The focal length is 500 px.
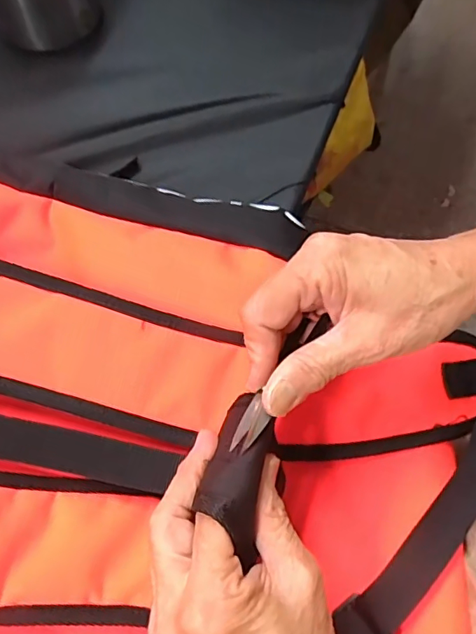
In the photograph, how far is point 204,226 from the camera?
365 millimetres

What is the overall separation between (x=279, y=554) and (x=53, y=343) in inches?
6.99

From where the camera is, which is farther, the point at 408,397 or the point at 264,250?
the point at 264,250

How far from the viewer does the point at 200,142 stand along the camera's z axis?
419 millimetres

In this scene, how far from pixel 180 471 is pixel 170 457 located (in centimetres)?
5.3

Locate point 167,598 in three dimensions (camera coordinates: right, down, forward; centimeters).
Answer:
(-3.1, 12.5, 21.2)

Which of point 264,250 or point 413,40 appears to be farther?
point 413,40

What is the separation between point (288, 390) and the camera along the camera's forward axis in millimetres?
237

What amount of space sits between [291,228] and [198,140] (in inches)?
4.38

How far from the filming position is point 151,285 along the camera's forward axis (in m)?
0.338

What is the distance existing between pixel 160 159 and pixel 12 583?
1.040ft

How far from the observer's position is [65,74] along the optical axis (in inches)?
18.19

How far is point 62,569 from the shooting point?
0.260 meters

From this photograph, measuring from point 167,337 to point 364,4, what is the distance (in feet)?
1.186

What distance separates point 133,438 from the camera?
29.3 centimetres

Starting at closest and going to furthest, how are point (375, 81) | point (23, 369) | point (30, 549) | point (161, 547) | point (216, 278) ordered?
point (161, 547)
point (30, 549)
point (23, 369)
point (216, 278)
point (375, 81)

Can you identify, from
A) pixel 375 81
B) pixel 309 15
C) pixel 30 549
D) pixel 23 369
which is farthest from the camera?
pixel 375 81

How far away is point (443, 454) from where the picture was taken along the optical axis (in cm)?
32.1

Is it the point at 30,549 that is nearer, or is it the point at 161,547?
the point at 161,547

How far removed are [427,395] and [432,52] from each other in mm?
1395

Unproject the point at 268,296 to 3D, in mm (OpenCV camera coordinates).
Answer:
(14, -8, 237)

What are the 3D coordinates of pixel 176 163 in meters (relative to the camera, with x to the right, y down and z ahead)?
(-0.050, -0.121, 0.416)

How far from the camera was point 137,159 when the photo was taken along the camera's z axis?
0.418m
